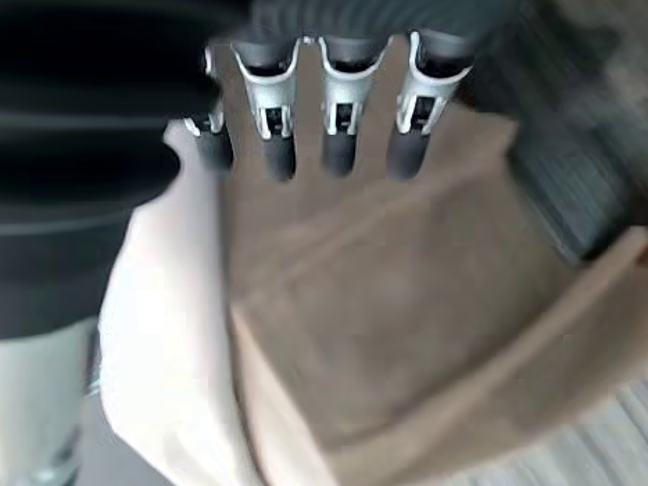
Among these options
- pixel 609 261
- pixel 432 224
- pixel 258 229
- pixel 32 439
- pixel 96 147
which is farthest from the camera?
pixel 609 261

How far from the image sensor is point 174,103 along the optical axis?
0.214ft

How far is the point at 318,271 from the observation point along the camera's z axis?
353 millimetres

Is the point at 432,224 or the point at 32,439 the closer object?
the point at 32,439

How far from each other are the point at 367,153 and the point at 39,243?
1.091 ft

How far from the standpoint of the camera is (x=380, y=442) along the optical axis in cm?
36.8

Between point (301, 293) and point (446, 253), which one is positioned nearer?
point (301, 293)

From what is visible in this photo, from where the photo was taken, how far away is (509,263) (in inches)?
17.31

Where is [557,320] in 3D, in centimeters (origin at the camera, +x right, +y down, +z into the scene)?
(20.8, 7.0, 42.2)

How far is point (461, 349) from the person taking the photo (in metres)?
0.401

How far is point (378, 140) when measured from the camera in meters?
0.386

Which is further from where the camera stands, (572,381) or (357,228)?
(572,381)

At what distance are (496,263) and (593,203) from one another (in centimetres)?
27.8

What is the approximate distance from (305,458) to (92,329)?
0.321m

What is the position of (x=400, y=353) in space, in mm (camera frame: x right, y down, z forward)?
(63, 93, 379)

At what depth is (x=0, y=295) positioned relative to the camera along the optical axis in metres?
0.071

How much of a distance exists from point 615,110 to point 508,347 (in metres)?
0.341

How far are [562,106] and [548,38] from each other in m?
0.085

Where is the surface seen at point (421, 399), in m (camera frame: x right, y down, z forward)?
(0.081, 0.132, 0.383)

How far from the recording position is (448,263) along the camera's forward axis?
1.331ft

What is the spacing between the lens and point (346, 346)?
0.361m

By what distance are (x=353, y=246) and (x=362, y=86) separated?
24.2cm

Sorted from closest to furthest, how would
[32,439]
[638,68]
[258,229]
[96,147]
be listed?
1. [96,147]
2. [32,439]
3. [258,229]
4. [638,68]
